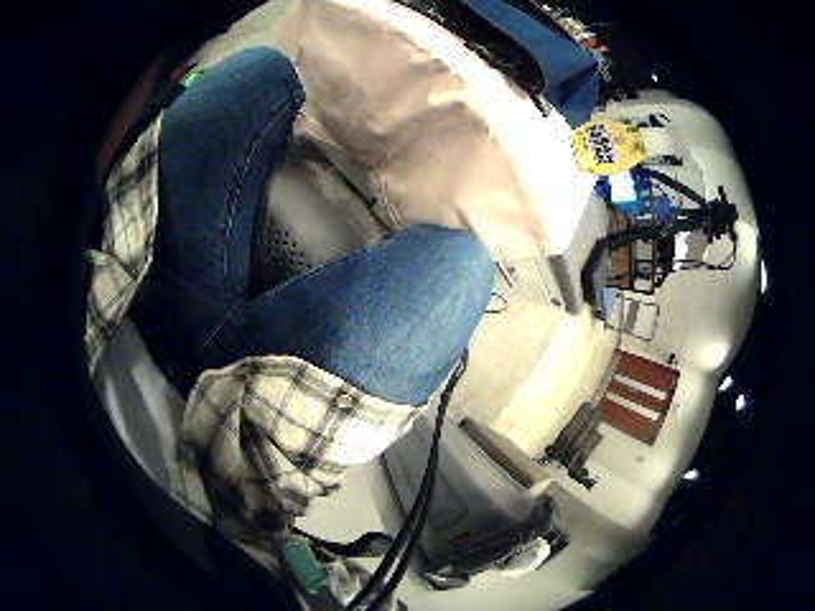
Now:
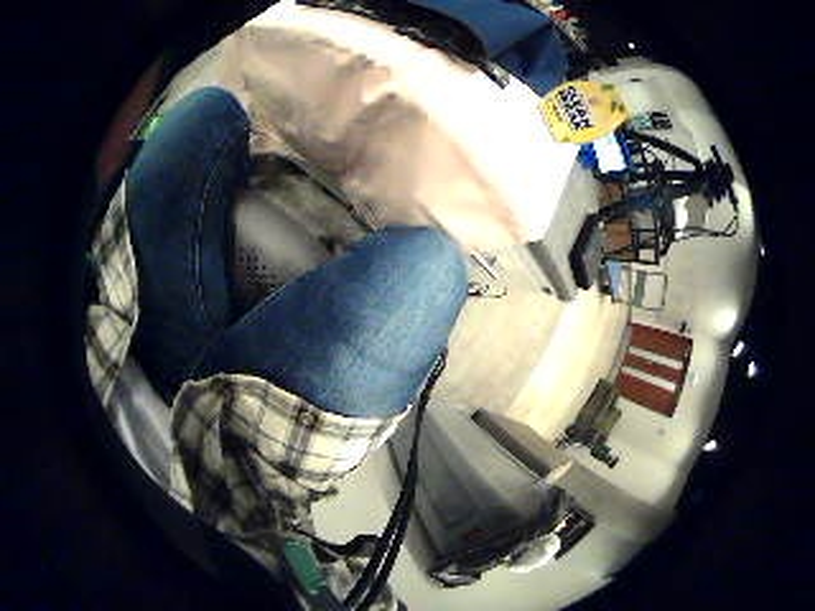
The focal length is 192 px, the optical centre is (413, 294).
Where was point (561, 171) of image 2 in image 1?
[583, 197]
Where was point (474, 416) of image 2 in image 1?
[462, 424]
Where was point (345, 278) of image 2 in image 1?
[392, 263]
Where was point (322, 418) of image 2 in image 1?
[362, 402]
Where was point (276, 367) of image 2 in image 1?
[316, 346]
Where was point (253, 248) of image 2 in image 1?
[285, 221]
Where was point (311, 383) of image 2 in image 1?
[355, 363]
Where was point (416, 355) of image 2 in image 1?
[452, 345]
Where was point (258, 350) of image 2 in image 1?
[293, 324]
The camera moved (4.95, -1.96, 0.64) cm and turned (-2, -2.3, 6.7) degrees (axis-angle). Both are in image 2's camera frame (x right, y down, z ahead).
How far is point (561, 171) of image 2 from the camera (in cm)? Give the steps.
Same point in image 1: (583, 197)
Lens distortion: too large to triangulate
Depth ≈ 20.8 cm
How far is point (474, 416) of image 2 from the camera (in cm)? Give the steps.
Same point in image 1: (462, 424)
Lens distortion: too large to triangulate
Depth ≈ 98.5 cm
